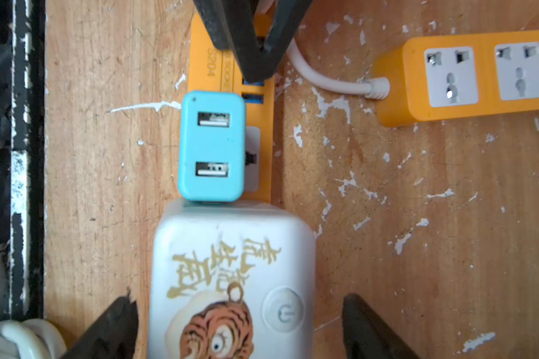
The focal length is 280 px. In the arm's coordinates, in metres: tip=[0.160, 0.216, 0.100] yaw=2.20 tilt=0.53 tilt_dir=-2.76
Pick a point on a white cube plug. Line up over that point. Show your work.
White cube plug: at (231, 296)
Where the gripper would land: (240, 311)
Gap right in the image ≈ -0.004 m
Gap up in the image ≈ 0.009 m
Image right, in the arm's axes = (cos(yaw), sin(yaw)) = (cos(2.20), sin(2.20)) = (-0.589, 0.808)
Image up, in the arm's axes = (-sin(yaw), cos(yaw)) = (-0.808, -0.589)
Move = gap right · image right + gap up · image up = -0.004 · (-0.589, 0.808) + 0.009 · (-0.808, -0.589) = (-0.005, -0.009) m
Goal = tip + move = (0.160, 0.216) + (-0.005, -0.009) = (0.155, 0.207) m
Distance to move = √((-0.005)² + (-0.009)²) = 0.010 m
Lined up before the move (within 0.02 m)? 0.010 < 0.02, so yes
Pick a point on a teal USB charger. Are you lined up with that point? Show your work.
Teal USB charger: at (212, 145)
Where the gripper would land: (240, 311)
Gap right in the image ≈ -0.009 m
Gap up in the image ≈ 0.054 m
Image right, in the arm's axes = (cos(yaw), sin(yaw)) = (cos(2.20), sin(2.20)) = (-0.589, 0.808)
Image up, in the arm's axes = (-sin(yaw), cos(yaw)) = (-0.808, -0.589)
Move = gap right · image right + gap up · image up = -0.009 · (-0.589, 0.808) + 0.054 · (-0.808, -0.589) = (-0.038, -0.039) m
Goal = tip + move = (0.160, 0.216) + (-0.038, -0.039) = (0.122, 0.177) m
Distance to move = √((-0.038)² + (-0.039)²) = 0.054 m
Lined up (within 0.02 m)? 0.054 ≥ 0.02, so no
